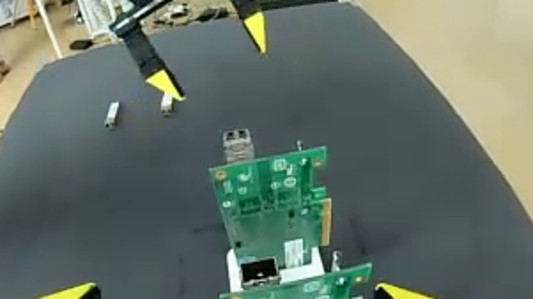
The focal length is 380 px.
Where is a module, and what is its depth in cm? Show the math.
Location: (271, 199)
Endpoints: (225, 222), (329, 202)
Size in pixels = √((329 − 225)² + (222 − 202)²) = 106 px
Actual size ≈ 6.8 cm
Distance from the camera = focal length × actual size ÷ size in pixels = 380 × 6.8 ÷ 106 = 24.4 cm
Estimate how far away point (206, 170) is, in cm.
41.4
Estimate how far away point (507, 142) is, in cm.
136.4
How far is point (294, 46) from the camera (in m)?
0.590
